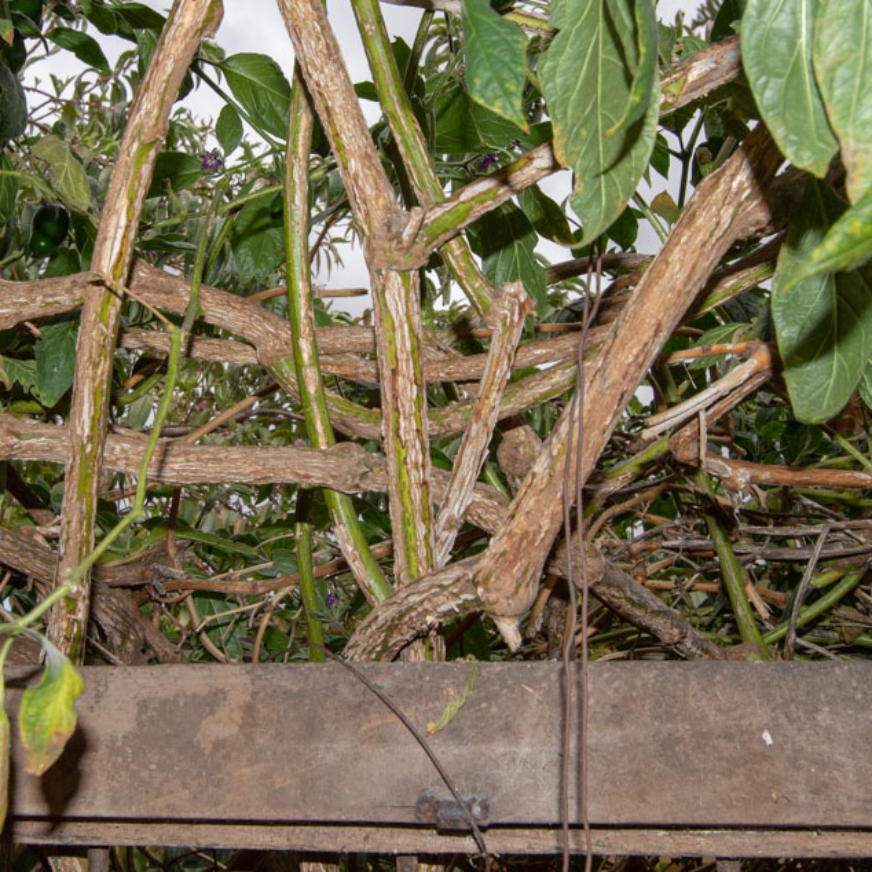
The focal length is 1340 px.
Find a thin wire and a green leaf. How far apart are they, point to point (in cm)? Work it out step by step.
Thin wire: pixel (424, 747), depth ~ 71.7 cm
Green leaf: pixel (600, 74), depth ~ 55.6 cm
Offset across the image ~ 33.1 cm
Depth offset = 71.7 - 55.6 = 16.1 cm
Total distance = sqrt(offset across the image**2 + depth offset**2) = sqrt(33.1**2 + 16.1**2) = 36.8 cm
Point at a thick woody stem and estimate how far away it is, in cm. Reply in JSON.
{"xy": [618, 381], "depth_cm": 68.1}
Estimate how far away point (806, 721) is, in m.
0.689
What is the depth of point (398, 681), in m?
0.732
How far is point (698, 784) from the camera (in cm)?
69.1
